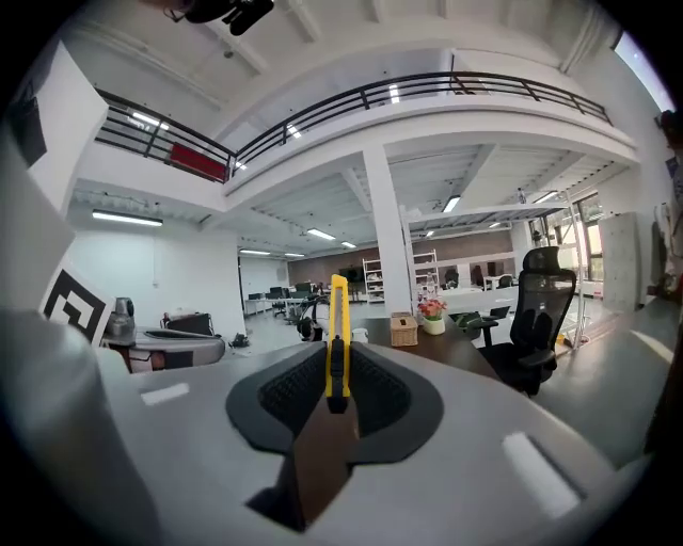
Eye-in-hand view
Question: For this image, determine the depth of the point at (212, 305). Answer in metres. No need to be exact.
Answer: 2.86 m

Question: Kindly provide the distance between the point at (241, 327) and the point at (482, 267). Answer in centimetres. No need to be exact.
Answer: 772 cm

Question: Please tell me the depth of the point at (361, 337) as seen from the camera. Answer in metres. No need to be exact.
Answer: 0.71 m

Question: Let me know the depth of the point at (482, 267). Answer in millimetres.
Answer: 4609 mm

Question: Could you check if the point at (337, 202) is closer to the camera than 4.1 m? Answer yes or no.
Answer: yes

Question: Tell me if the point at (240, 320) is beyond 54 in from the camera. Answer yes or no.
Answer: yes

